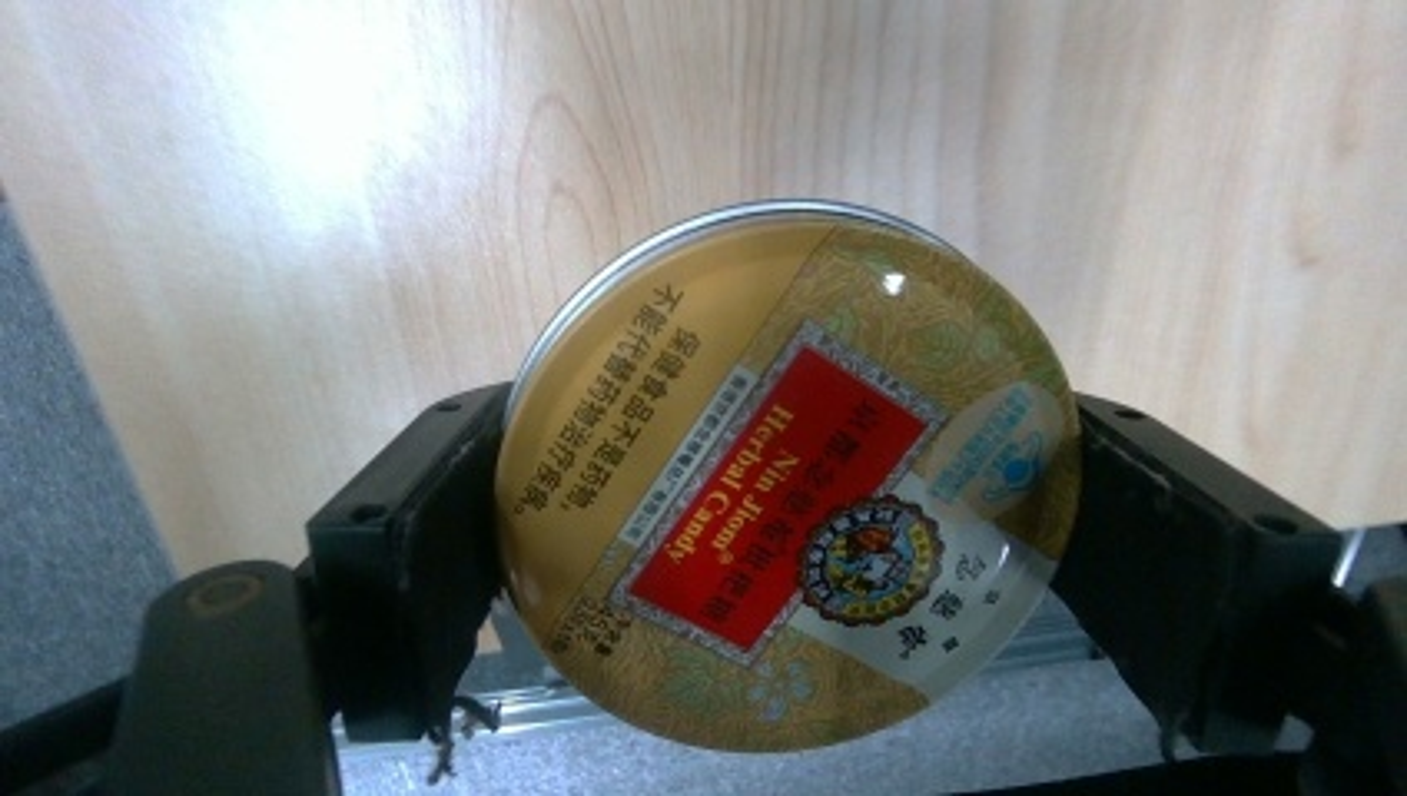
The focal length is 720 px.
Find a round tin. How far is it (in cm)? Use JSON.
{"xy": [788, 489], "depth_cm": 8.0}
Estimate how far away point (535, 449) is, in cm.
7.9
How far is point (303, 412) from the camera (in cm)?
20.1
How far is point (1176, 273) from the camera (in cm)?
22.3
